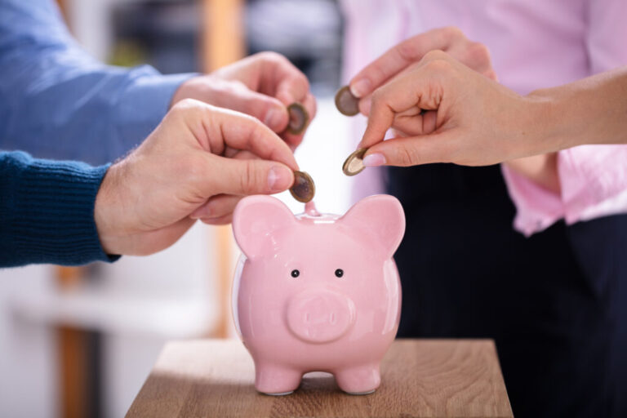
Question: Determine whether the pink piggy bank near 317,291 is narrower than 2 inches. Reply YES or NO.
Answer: NO

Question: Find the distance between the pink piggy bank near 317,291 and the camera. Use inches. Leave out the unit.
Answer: 27.4

